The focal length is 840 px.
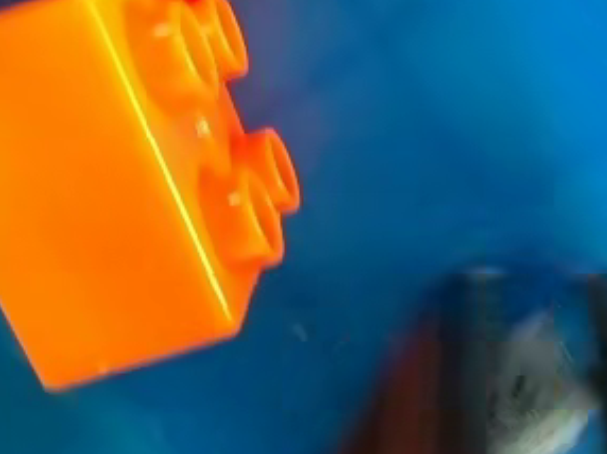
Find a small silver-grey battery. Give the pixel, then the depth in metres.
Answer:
(529,402), 0.093 metres

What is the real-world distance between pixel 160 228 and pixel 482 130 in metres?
0.038

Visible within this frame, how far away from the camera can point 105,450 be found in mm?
107

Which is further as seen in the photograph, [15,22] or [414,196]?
[414,196]

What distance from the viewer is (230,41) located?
3.55 inches

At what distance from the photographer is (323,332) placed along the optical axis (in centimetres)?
10.3

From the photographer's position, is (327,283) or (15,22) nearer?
(15,22)

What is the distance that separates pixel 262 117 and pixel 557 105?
3.3 centimetres

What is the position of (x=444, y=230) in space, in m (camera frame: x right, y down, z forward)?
(0.017, 0.000, 0.097)

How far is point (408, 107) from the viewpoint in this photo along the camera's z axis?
9.3 cm

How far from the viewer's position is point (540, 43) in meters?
0.088

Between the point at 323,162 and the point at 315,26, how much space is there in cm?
1.5

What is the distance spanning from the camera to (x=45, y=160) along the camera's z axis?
7.5 cm

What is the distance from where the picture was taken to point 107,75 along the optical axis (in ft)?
0.234

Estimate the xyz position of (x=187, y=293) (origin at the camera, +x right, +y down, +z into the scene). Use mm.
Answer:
(-11, 6, 80)

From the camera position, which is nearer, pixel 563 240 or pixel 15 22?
pixel 15 22

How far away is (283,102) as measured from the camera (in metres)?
0.094
